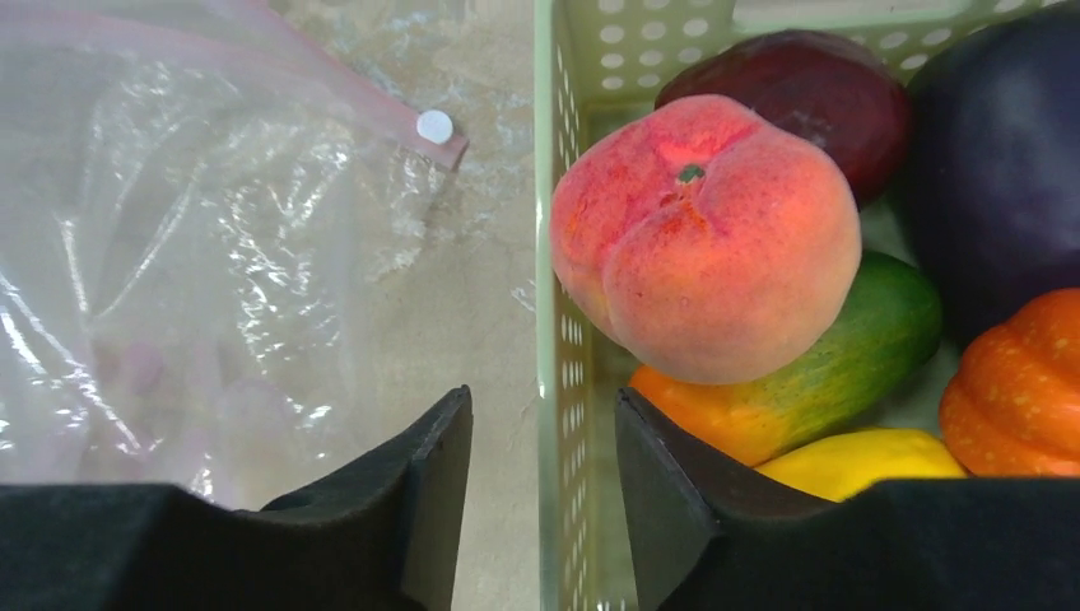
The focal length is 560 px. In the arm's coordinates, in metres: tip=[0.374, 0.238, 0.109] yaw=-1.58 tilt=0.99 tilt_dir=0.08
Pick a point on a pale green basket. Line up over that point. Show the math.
Pale green basket: at (550, 318)
Spot straight below the gripper: (547, 410)
Offset right in the picture ~ 0.001 m
Offset up in the picture ~ 0.026 m
Picture right, in the arm's axes = (cos(yaw), sin(yaw)) = (cos(-1.58), sin(-1.58)) = (-0.009, -1.000)
Picture up, in the arm's axes = (-sin(yaw), cos(yaw)) = (1.000, -0.009)
Move = offset right * picture right + offset up * picture up = 0.001 * (-0.009, -1.000) + 0.026 * (1.000, -0.009) = (0.026, -0.001) m
New position = tip + move = (0.374, 0.238) + (0.026, -0.001) = (0.400, 0.237) m
Distance to move = sqrt(0.026**2 + (-0.001)**2) = 0.026 m
Lined up already (within 0.02 m)? 0.026 >= 0.02, so no
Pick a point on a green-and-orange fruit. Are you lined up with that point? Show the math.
Green-and-orange fruit: at (827, 376)
Spot straight below the gripper: (547, 410)
Offset right in the picture ~ 0.084 m
Offset up in the picture ~ 0.011 m
Picture right, in the arm's axes = (cos(yaw), sin(yaw)) = (cos(-1.58), sin(-1.58)) = (-0.009, -1.000)
Picture up, in the arm's axes = (-sin(yaw), cos(yaw)) = (1.000, -0.009)
Move = offset right * picture right + offset up * picture up = 0.084 * (-0.009, -1.000) + 0.011 * (1.000, -0.009) = (0.010, -0.084) m
New position = tip + move = (0.374, 0.238) + (0.010, -0.084) = (0.384, 0.154) m
Distance to move = sqrt(0.010**2 + (-0.084)**2) = 0.085 m
Lined up (within 0.02 m)? 0.085 >= 0.02, so no
